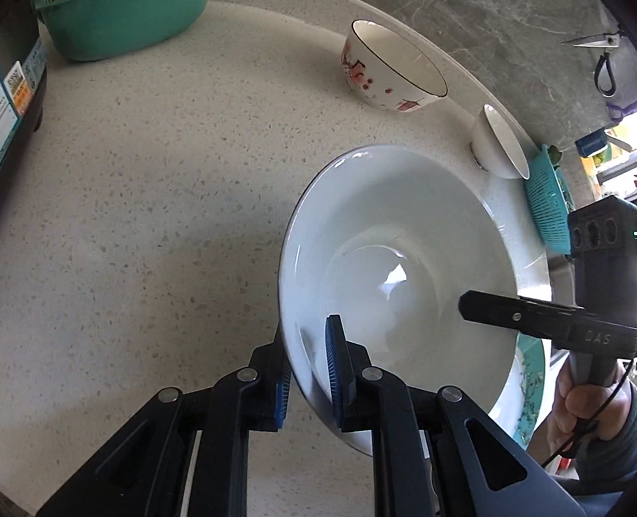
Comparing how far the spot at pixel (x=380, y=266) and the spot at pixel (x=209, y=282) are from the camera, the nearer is the spot at pixel (x=209, y=282).
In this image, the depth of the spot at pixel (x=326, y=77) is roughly 21.6 cm.
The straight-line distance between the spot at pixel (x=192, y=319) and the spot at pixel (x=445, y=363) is 15.4 cm.
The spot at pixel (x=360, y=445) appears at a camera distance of 7.5 cm.
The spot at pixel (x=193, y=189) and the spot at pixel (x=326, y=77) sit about 18.0 cm from each other.
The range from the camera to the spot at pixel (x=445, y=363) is 14.3 cm.
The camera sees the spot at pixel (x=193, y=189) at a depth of 14.2 cm.
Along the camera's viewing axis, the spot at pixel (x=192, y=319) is 12.7 cm out.
